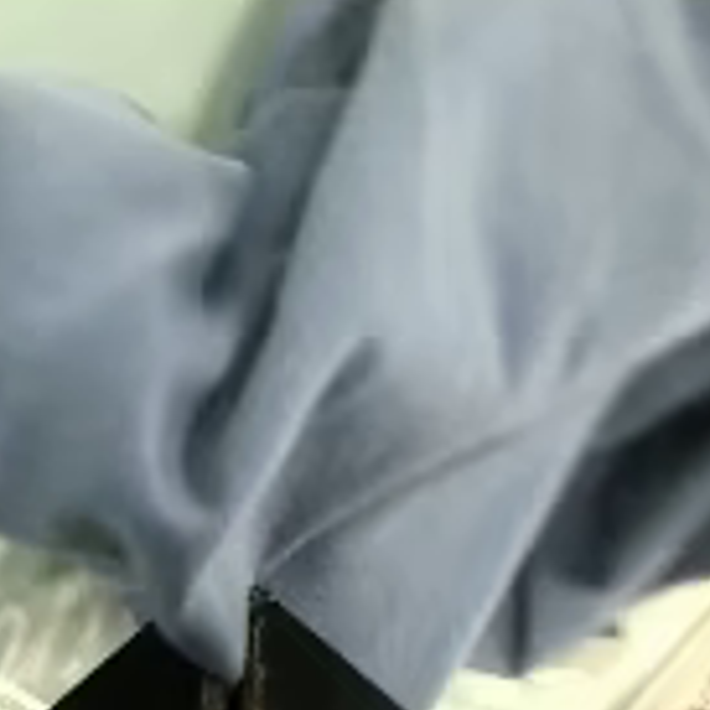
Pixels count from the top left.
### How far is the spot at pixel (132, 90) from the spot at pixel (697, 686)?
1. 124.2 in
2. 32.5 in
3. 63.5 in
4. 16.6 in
4.

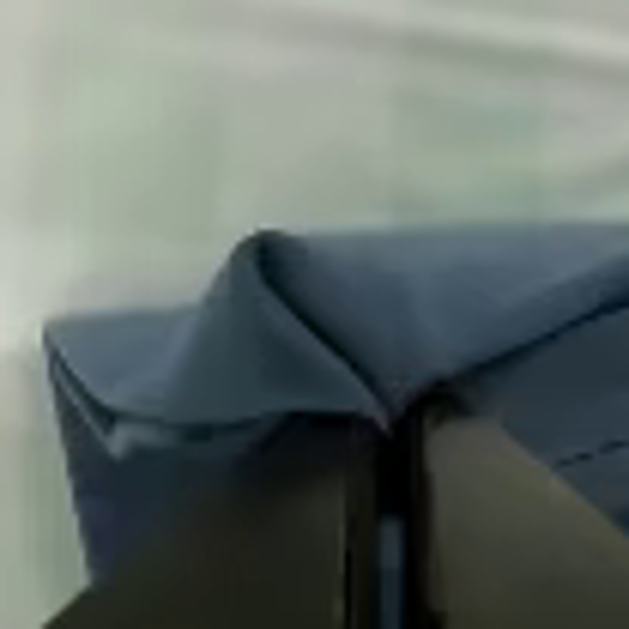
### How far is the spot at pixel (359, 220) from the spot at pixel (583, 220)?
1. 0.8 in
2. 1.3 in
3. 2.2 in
3.

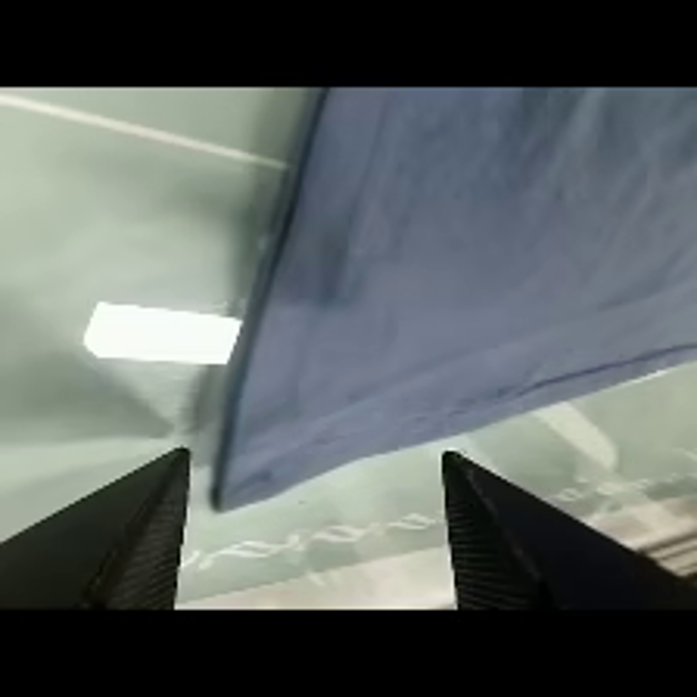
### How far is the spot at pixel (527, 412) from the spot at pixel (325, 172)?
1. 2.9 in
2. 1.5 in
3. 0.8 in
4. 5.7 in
4.

